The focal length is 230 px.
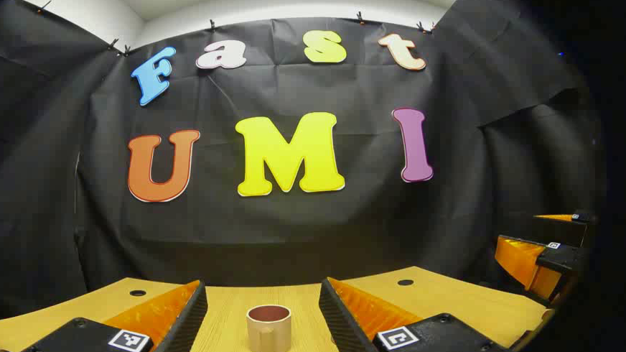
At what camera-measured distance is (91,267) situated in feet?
1.642

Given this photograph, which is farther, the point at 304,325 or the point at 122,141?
the point at 122,141

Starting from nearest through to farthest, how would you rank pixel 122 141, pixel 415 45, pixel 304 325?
pixel 304 325 → pixel 122 141 → pixel 415 45

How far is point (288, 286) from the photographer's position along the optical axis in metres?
0.642

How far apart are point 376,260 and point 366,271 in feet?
0.177

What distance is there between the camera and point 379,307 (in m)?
0.097

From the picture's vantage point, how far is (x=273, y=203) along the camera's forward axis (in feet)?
2.401

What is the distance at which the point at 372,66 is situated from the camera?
910 mm

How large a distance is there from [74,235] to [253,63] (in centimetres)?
107.4

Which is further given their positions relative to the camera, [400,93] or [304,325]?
[400,93]

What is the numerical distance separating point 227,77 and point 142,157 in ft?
1.637

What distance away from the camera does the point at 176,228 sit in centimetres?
65.7

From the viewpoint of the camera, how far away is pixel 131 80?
2.465ft

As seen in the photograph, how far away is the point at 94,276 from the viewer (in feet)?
1.635

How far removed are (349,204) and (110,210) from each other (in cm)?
87.6

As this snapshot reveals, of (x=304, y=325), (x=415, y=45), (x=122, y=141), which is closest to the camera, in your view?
(x=304, y=325)

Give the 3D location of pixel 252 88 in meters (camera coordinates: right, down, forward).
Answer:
(-0.218, -0.386, 0.806)

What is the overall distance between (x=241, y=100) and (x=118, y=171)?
0.584m

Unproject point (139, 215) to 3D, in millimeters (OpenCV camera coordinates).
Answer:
(-608, 154, 633)

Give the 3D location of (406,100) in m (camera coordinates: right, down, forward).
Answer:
(0.404, -0.355, 0.860)

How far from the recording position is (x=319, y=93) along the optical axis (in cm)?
84.4

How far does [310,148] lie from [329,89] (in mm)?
299
